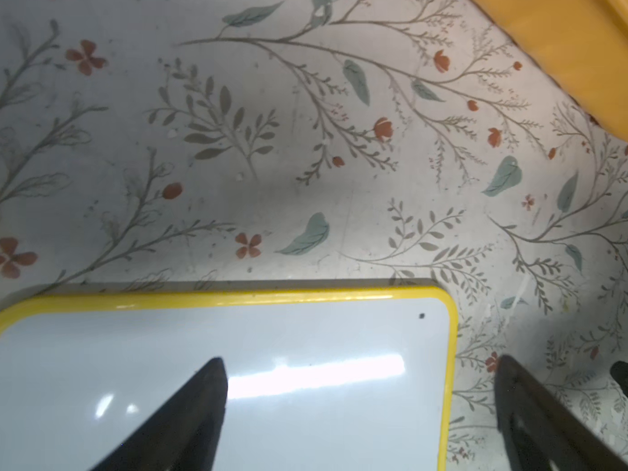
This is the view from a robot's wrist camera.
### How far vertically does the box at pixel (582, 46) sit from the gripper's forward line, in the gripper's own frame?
up 0.083 m

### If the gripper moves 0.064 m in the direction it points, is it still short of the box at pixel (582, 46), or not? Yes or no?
yes

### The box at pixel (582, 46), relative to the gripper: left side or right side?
right

